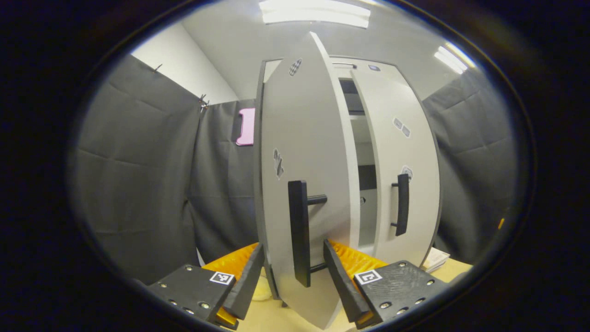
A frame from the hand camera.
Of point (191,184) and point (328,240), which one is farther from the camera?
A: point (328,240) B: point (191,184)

B: point (191,184)

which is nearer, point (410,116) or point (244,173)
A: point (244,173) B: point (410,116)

B: point (410,116)

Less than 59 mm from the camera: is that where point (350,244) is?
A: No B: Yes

A: No

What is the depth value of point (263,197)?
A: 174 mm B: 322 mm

B: 322 mm

